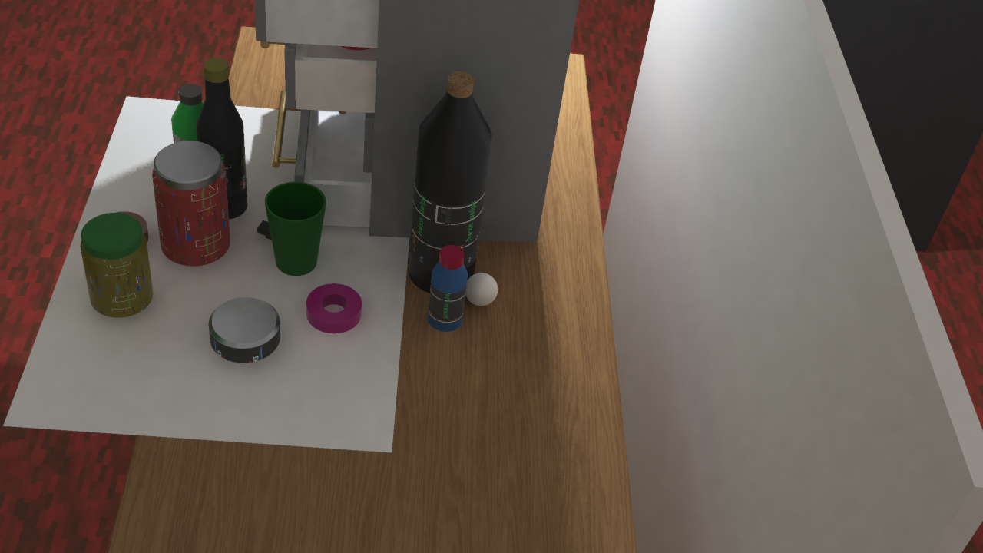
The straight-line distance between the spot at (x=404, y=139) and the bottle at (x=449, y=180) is 0.12 meters.
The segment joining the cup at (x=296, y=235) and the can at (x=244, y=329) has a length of 0.14 meters.
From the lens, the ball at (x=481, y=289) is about 1.56 meters away.
